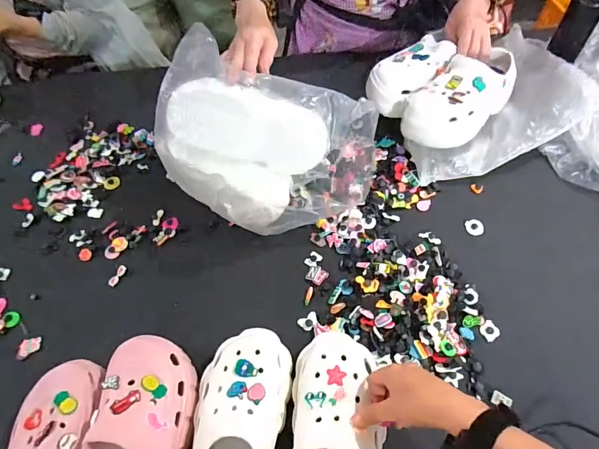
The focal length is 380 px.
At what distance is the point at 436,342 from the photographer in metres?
0.54

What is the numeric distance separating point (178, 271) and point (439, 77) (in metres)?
0.56

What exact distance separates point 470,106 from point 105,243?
0.66 m

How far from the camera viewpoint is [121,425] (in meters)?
0.43

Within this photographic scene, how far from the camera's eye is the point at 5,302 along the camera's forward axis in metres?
0.64

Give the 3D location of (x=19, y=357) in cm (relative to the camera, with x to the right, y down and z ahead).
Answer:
(-42.1, 20.1, 58.0)

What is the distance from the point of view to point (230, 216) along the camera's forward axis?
0.56 metres

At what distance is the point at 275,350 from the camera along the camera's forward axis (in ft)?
1.68

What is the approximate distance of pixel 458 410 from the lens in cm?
34.6

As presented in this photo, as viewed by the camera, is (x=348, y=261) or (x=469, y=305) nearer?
(x=469, y=305)

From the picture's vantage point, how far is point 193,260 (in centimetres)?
66.2

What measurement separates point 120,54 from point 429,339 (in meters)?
1.12

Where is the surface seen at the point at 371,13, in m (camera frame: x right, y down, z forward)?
(0.153, -0.441, 0.794)

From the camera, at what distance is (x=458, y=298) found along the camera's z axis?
1.865 ft

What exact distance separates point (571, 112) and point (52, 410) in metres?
0.89

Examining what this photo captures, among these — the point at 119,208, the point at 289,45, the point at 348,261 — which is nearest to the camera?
the point at 348,261

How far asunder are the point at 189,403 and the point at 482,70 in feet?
2.19

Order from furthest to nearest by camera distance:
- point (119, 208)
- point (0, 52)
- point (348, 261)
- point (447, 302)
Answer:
point (0, 52) > point (119, 208) > point (348, 261) > point (447, 302)

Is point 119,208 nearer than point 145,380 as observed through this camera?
No

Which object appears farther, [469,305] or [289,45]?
[289,45]

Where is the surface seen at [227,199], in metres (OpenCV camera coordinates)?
(-0.104, -0.036, 0.553)

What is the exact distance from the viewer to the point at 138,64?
117.7 centimetres

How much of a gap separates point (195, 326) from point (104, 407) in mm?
176
